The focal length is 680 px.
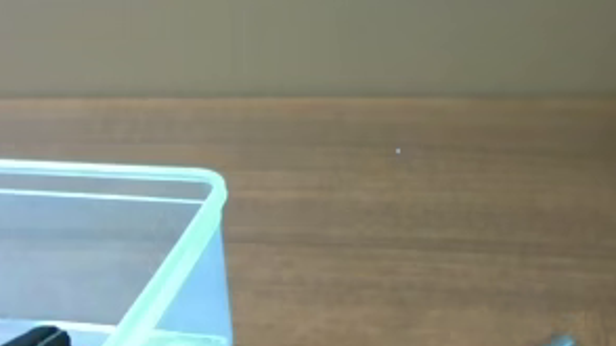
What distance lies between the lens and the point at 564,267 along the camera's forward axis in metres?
0.392

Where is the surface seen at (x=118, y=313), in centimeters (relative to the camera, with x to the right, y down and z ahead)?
(-9.8, 7.4, 38.8)

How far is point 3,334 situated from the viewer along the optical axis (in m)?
0.403

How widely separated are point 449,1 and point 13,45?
1.368 feet

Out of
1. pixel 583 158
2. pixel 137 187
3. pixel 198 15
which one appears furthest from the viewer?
pixel 198 15

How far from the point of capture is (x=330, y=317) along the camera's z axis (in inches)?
15.07

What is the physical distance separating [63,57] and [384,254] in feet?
1.350

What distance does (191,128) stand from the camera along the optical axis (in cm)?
61.2

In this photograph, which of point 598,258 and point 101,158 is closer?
point 598,258

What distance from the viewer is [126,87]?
0.685m

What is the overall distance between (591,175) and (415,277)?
0.170m

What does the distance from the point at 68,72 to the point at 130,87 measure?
0.204 ft

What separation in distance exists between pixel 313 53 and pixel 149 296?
15.56 inches

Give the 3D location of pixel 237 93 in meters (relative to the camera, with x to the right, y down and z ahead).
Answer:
(-0.064, -0.077, 0.662)

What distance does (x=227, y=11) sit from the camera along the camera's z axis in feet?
2.028

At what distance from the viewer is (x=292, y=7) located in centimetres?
60.2

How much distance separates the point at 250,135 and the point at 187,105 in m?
0.097

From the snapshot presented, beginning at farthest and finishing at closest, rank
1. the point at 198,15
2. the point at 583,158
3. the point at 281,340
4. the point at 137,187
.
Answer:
the point at 198,15
the point at 583,158
the point at 281,340
the point at 137,187

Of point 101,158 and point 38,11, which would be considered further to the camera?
point 38,11

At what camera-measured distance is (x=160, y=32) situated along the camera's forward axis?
0.645 metres

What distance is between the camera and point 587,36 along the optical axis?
21.85 inches

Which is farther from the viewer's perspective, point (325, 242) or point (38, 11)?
point (38, 11)

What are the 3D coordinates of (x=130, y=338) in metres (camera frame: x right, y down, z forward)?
(-0.059, 0.056, 0.248)
